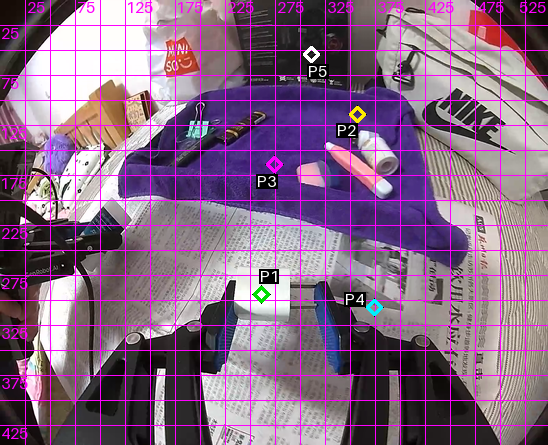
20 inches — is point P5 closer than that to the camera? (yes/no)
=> yes
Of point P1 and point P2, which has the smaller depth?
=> point P1
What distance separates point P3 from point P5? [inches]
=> approximately 10.4 inches
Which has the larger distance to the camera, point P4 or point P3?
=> point P3
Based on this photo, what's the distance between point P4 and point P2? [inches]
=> approximately 9.8 inches
